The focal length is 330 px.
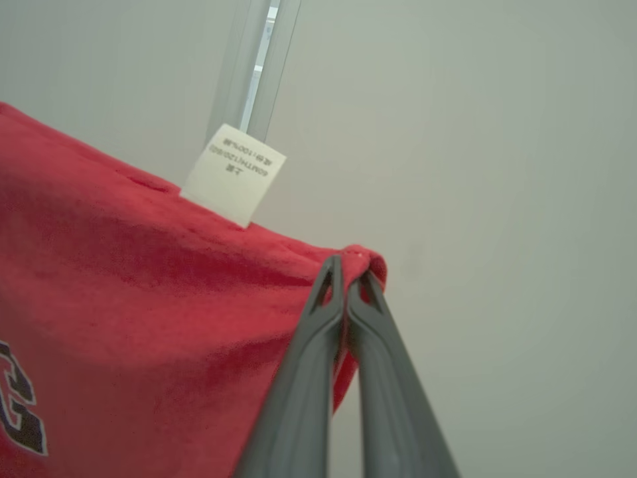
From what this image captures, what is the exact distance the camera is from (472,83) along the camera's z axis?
41.8 cm

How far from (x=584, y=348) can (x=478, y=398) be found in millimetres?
140

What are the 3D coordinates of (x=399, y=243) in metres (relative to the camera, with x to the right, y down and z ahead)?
(0.108, 0.006, 0.435)

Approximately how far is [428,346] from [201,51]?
53.1 centimetres

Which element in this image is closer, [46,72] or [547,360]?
[547,360]

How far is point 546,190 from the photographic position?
401 mm

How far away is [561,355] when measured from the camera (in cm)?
38.1

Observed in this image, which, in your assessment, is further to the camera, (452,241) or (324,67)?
(324,67)

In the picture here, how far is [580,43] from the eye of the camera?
38.5 centimetres

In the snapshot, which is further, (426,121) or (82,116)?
(82,116)

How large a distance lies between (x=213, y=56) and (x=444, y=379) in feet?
1.83

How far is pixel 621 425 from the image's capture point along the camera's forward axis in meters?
0.37

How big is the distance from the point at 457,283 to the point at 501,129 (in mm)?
207

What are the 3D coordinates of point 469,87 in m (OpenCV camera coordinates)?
(0.198, -0.198, 0.419)

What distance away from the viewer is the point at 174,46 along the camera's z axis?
0.50 m

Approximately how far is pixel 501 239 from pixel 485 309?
9.1 cm

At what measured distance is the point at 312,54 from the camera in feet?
1.52

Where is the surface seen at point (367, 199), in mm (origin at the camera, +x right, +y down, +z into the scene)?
(68, -54, 451)

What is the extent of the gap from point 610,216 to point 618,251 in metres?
0.05

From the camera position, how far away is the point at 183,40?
49.6 cm

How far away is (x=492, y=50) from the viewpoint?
41.1 cm
